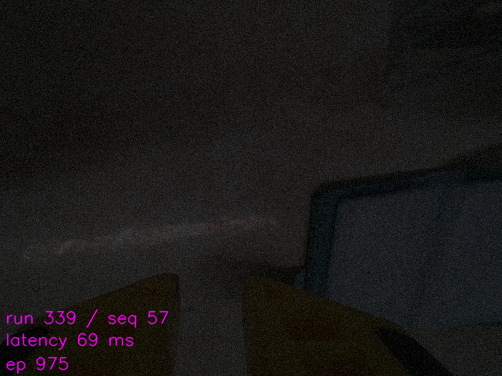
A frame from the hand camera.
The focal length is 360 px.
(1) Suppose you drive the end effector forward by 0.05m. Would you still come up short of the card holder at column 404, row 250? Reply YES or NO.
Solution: YES.
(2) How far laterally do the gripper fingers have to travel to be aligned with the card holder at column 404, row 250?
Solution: 0.102m to the right.
